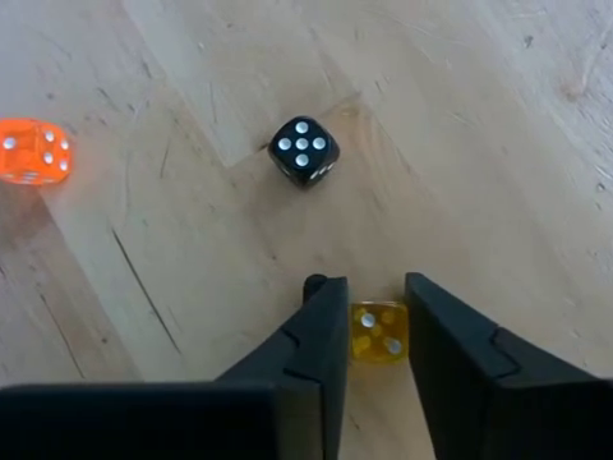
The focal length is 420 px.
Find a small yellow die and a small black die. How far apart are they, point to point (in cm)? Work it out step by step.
Small yellow die: pixel (378, 329), depth ≈ 10.6 cm
Small black die: pixel (305, 151), depth ≈ 10.4 cm
Difference across the image ≈ 4.8 cm
Depth difference = 10.6 - 10.4 = 0.2 cm
Total distance = √(difference across the image² + depth difference²) = √(4.8² + 0.2²) = 4.8 cm
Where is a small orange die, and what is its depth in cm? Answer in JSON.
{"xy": [26, 151], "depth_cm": 10.3}
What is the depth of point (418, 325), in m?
0.090
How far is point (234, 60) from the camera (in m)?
0.121
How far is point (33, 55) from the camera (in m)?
0.119
